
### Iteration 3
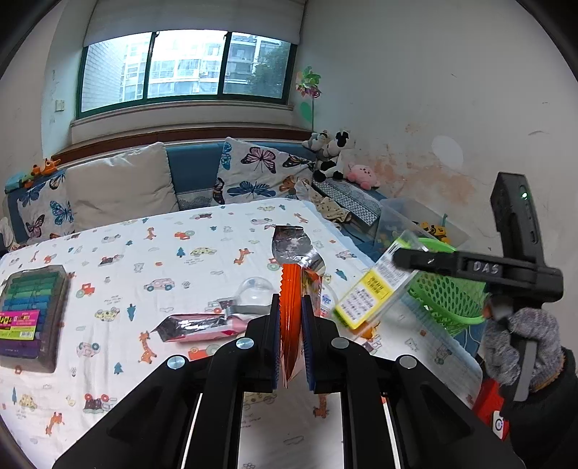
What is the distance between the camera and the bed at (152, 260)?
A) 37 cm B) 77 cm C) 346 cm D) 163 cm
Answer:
A) 37 cm
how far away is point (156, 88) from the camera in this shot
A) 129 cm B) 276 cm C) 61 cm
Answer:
A) 129 cm

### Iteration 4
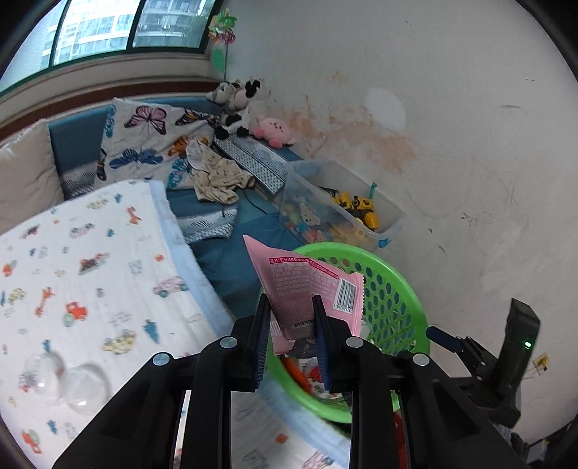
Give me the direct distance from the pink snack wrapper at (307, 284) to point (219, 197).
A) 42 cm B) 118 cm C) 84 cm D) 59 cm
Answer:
C) 84 cm
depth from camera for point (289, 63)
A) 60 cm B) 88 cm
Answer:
B) 88 cm
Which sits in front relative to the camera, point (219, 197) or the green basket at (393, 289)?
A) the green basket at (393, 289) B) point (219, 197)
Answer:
A) the green basket at (393, 289)
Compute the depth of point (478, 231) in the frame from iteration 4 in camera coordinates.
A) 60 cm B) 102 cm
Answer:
A) 60 cm

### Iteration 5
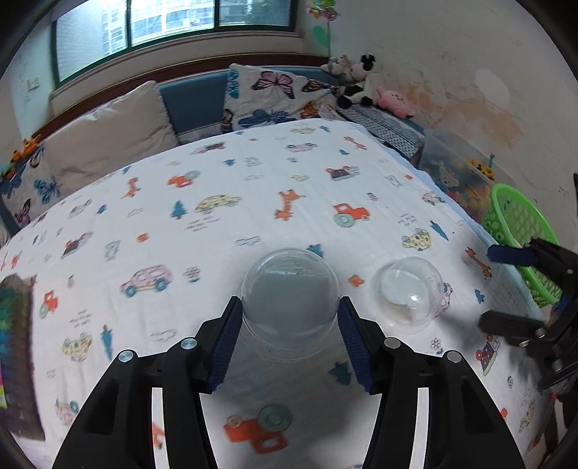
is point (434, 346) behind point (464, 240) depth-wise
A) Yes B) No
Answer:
B) No
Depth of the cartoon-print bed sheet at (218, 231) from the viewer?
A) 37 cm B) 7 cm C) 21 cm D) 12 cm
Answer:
C) 21 cm
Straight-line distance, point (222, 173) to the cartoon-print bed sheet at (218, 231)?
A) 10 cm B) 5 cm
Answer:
A) 10 cm
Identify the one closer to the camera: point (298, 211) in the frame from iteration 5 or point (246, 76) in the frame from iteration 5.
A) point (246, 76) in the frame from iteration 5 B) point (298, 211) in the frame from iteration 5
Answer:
B) point (298, 211) in the frame from iteration 5
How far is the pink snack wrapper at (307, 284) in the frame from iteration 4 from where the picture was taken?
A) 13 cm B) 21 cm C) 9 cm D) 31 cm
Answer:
A) 13 cm
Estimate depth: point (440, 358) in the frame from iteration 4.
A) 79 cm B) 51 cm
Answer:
A) 79 cm
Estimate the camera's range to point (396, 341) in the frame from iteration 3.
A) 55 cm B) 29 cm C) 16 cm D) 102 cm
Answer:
B) 29 cm
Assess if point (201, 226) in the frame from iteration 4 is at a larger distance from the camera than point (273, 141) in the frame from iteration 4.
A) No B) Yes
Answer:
A) No
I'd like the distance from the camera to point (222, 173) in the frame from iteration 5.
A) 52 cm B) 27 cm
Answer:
B) 27 cm
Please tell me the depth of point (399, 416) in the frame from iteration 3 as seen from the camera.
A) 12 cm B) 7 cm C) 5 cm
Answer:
C) 5 cm
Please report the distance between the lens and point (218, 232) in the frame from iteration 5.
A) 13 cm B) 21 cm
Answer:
B) 21 cm
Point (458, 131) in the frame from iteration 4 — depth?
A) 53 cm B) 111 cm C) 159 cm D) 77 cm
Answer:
A) 53 cm
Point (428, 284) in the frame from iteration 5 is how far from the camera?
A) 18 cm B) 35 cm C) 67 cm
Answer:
A) 18 cm
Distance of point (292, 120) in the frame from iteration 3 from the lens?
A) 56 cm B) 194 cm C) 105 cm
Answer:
B) 194 cm
